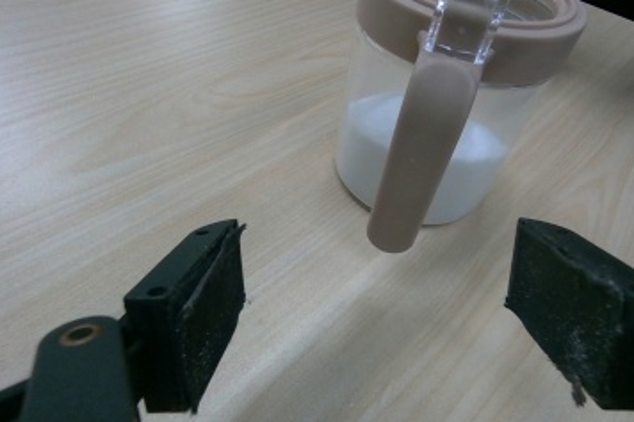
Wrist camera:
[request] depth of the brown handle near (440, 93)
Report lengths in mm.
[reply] 102 mm
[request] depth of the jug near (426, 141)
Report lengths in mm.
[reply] 109 mm
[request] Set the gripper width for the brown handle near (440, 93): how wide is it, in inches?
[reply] 0.7 in
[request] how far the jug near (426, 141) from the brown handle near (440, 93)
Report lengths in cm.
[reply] 1.4 cm
